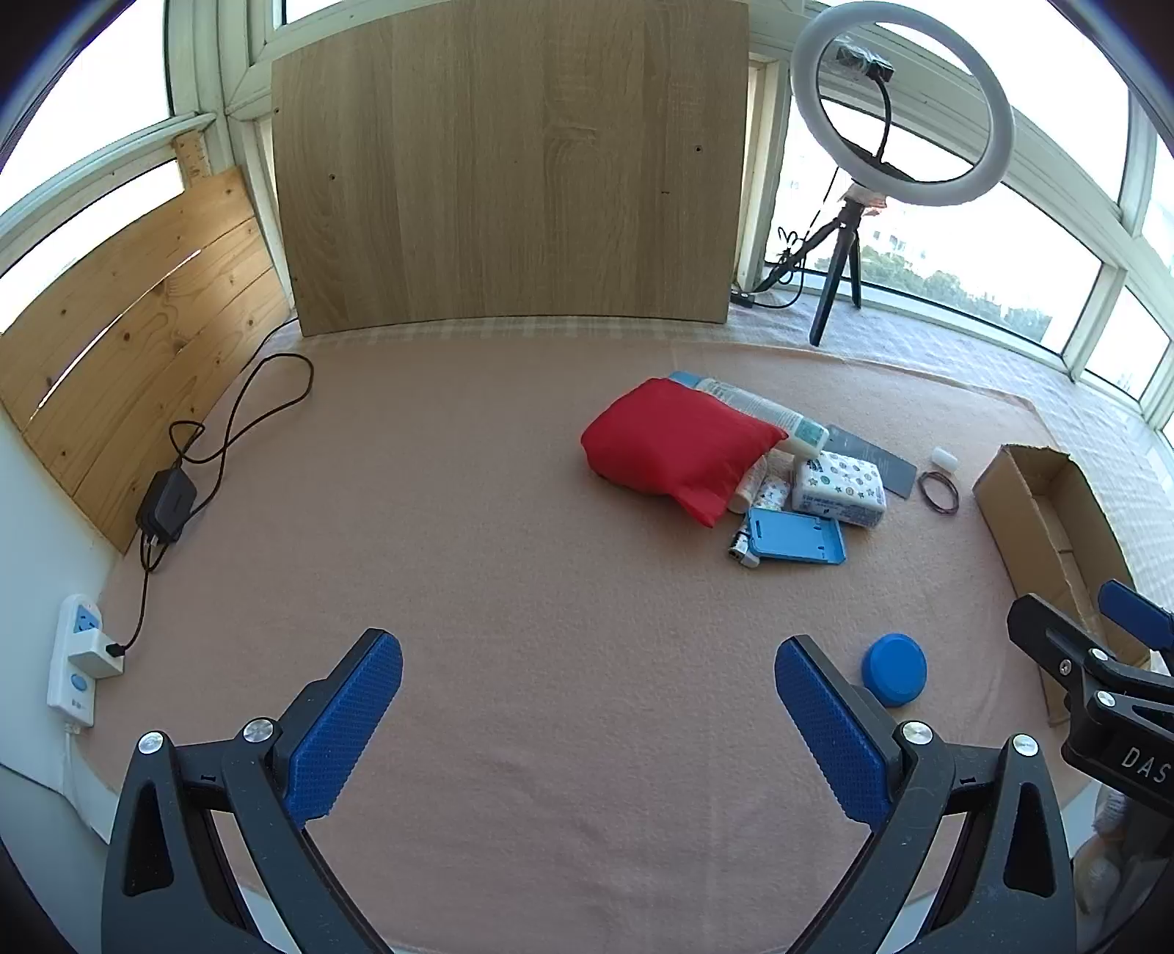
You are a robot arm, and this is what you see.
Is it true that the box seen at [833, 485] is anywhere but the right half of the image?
No
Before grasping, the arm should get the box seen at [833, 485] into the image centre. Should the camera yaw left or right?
Right
